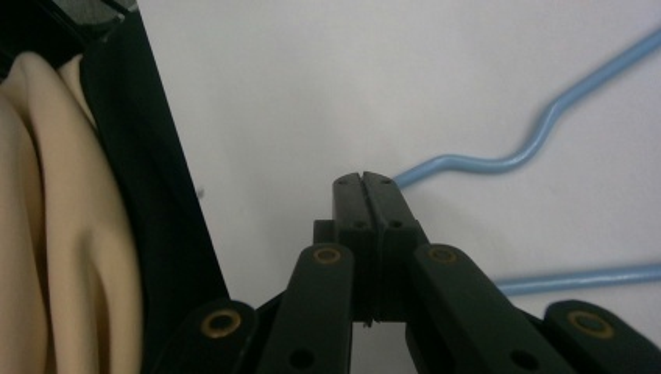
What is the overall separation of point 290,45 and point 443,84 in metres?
0.060

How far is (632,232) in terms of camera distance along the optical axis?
92 millimetres

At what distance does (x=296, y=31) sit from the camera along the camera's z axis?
0.133 m

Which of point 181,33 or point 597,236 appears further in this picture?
point 181,33

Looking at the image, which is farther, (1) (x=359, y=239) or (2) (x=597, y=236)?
(2) (x=597, y=236)

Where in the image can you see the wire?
[468, 164]

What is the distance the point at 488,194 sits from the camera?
10.4 centimetres

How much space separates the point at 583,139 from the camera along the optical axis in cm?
9.9

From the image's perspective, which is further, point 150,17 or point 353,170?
point 150,17

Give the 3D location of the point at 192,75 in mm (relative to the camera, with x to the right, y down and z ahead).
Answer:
(-58, -47, 143)

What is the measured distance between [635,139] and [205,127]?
144 millimetres

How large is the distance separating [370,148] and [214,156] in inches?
2.42

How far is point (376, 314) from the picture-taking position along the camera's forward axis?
0.076m

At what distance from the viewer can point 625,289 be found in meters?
0.090

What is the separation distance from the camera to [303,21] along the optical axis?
133 mm

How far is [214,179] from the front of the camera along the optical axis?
131 mm

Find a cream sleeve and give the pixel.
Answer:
(47, 234)

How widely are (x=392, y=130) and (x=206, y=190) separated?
73mm

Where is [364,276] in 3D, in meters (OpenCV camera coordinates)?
(0.007, 0.020, 0.074)
